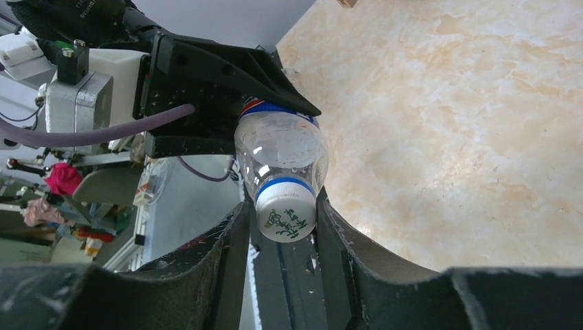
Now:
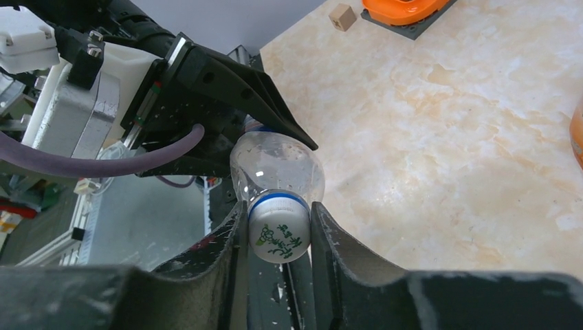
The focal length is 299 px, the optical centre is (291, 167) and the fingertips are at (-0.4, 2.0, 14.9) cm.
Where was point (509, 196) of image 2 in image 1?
[534, 128]
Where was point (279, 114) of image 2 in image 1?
[273, 87]
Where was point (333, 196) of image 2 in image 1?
[355, 164]
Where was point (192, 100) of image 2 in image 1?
[186, 86]
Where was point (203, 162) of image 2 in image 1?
[208, 141]
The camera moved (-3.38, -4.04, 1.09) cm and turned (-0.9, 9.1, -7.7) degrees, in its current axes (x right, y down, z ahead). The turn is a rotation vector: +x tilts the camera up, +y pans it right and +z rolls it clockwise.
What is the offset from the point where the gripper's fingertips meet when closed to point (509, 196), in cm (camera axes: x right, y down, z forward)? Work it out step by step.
Match in image 1: (534, 128)
Lens distortion: small
Without the rotation = (534, 128) rotated by (0.9, -9.1, 7.7) degrees = (467, 154)
Shift in x = 467 − 509 = -42 px
Pixels from centre = 467 − 291 = 176 px
Depth = (focal length × move right − pixels from centre × move ahead) / shift = (299 × (-3.38) − 176 × 1.09) / (-42) = (-1010.62 − 191.84) / (-42) = -1202.46 / (-42) = 28.6 cm
Right of the camera ≈ 21.2 cm
Down from the camera ≈ 2.8 cm
From the fingertips = (right, down, depth) − fingertips = (21.2, 2.8, 28.6) − (-0.4, 2.0, 14.9) = (21.6, 0.8, 13.7) cm
Would closing now pinch that exact spot? no
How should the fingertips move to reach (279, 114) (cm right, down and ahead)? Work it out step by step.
Match in image 1: (273, 87)
Lens distortion: small
Without the rotation = (273, 87) rotated by (0.9, -9.1, 7.7) degrees = (236, 75)
Shift in x = 236 − 279 = -43 px
Pixels from centre = 236 − 291 = -55 px
Depth = (focal length × move right − pixels from centre × move ahead) / shift = (299 × (-3.38) − (-55) × 1.09) / (-43) = (-1010.62 − (-59.95)) / (-43) = -950.67 / (-43) = 22.1 cm
Right of the camera = (x − centre x) × depth / focal length = (279 − 291) × 22.1 / 299 = -0.9 cm
Down from the camera = (y − centre y) × depth / focal length = (114 − 167) × 22.1 / 299 = -3.9 cm
From the fingertips = (right, down, depth) − fingertips = (-0.9, -3.9, 22.1) − (-0.4, 2.0, 14.9) = (-0.5, -5.9, 7.2) cm
Would closing now pinch that exact spot? no
